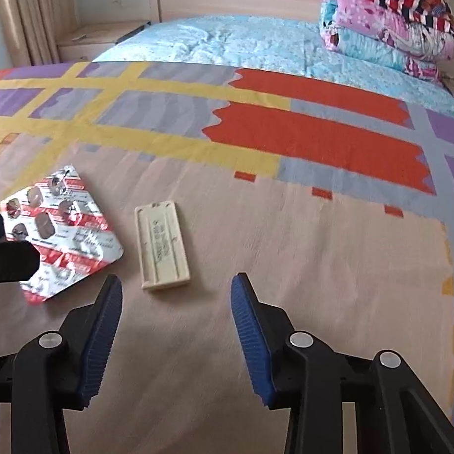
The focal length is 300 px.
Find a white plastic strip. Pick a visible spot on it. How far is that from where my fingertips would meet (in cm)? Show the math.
Where the fingertips would meet: at (184, 294), depth ≈ 12.9 cm
White plastic strip: at (163, 247), depth ≈ 15.9 cm
Ahead = object depth − fingertip depth = 15.9 − 12.9 = 3.0 cm
Right of the fingertips ≈ -1.1 cm
Down from the fingertips ≈ -1.8 cm
Straight-line distance = √(ahead² + right² + down²) = √(3.0² + (-1.1)² + (-1.8)²) = 3.7 cm
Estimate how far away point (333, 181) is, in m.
0.180
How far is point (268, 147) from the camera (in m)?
0.207
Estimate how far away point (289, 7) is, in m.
1.349
